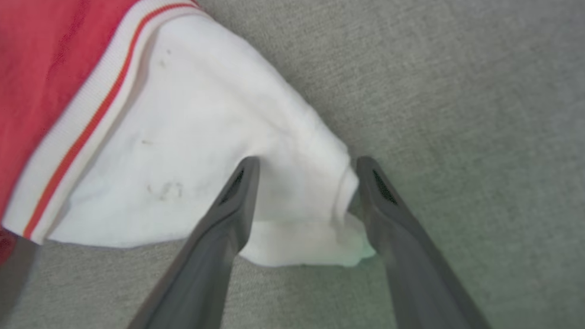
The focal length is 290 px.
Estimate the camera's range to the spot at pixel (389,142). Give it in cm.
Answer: Maybe 10.8 centimeters.
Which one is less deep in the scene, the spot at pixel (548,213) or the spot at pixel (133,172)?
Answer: The spot at pixel (548,213) is nearer.
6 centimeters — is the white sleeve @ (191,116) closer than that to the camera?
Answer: No
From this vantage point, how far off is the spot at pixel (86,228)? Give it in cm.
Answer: The camera is 11.9 centimeters from the spot at pixel (86,228).
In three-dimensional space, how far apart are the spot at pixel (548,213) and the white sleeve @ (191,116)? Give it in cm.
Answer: Around 13.2 centimeters, point to point.
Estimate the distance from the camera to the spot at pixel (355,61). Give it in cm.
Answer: The depth is 11.3 centimeters.
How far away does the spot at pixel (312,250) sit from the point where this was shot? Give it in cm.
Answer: Maybe 10.9 centimeters.
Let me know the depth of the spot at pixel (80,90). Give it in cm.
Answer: Close to 10.8 centimeters.
